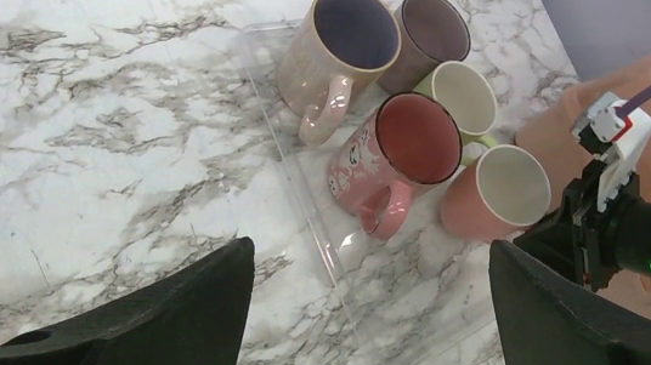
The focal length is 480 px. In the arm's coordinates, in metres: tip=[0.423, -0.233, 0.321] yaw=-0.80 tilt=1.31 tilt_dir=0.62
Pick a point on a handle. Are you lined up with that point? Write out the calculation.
Handle: pixel (320, 123)
Going straight down, the gripper lands at: (209, 335)
Offset right in the picture ≈ 0.054 m
Offset up in the picture ≈ 0.172 m
Picture right, in the arm's axes = (cos(yaw), sin(yaw)) = (cos(-0.80), sin(-0.80)) = (0.697, -0.717)
Picture up, in the arm's axes = (-sin(yaw), cos(yaw)) = (0.717, 0.697)
Move = offset right × picture right + offset up × picture up = 0.054 × (0.697, -0.717) + 0.172 × (0.717, 0.697) = (0.161, 0.081) m
New position = tip + move = (0.423, -0.233) + (0.161, 0.081) = (0.584, -0.152) m
Length of the move = √(0.161² + 0.081²) = 0.180 m
Lined up (within 0.02 m)? 0.180 ≥ 0.02, so no
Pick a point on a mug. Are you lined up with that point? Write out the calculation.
Mug: pixel (344, 45)
Going straight down, the gripper lands at: (209, 335)
Offset right in the picture ≈ 0.069 m
Offset up in the picture ≈ 0.253 m
Picture right, in the arm's axes = (cos(yaw), sin(yaw)) = (cos(-0.80), sin(-0.80)) = (0.697, -0.717)
Picture up, in the arm's axes = (-sin(yaw), cos(yaw)) = (0.717, 0.697)
Move = offset right × picture right + offset up × picture up = 0.069 × (0.697, -0.717) + 0.253 × (0.717, 0.697) = (0.229, 0.127) m
New position = tip + move = (0.423, -0.233) + (0.229, 0.127) = (0.652, -0.106) m
Length of the move = √(0.229² + 0.127²) = 0.262 m
Lined up (within 0.02 m)? 0.262 ≥ 0.02, so no
